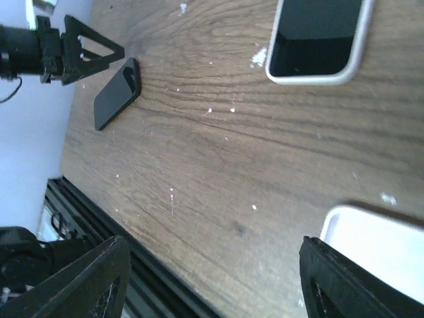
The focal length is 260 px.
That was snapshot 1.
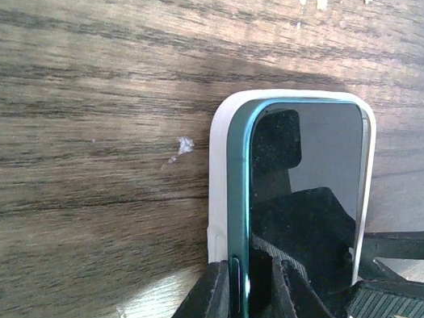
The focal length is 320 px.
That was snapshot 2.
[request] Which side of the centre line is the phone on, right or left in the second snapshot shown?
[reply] right
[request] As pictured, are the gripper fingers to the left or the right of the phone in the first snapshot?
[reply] left
